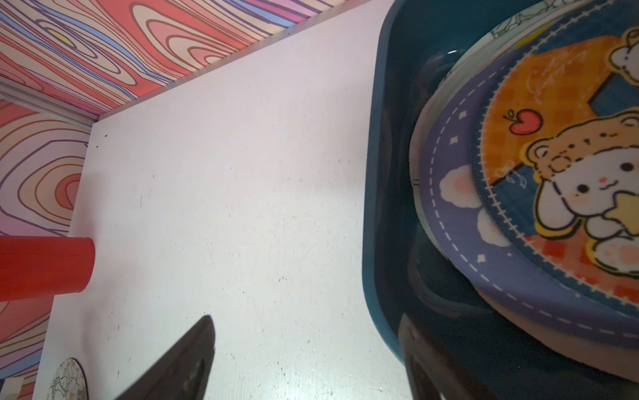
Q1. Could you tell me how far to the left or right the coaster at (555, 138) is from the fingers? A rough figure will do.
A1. Looks like 15 cm to the right.

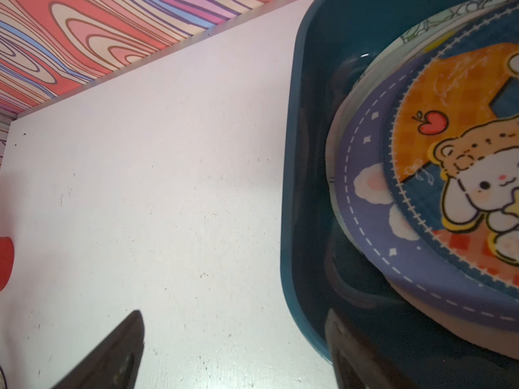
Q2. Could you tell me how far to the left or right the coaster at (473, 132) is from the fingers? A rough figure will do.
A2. Looks like 15 cm to the right.

